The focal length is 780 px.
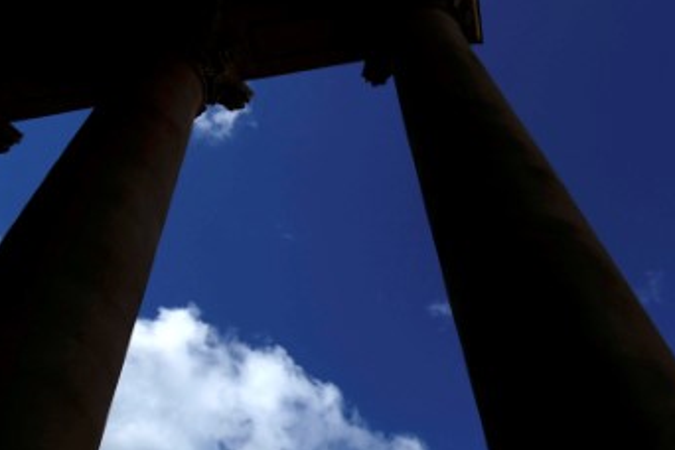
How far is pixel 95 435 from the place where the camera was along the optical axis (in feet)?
19.5

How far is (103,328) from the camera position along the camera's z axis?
6443mm

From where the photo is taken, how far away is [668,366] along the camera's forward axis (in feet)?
14.6

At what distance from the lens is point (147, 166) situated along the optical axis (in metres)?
8.58

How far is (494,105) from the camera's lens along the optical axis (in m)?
7.92

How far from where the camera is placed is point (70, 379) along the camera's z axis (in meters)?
5.77

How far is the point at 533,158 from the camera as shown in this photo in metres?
6.82
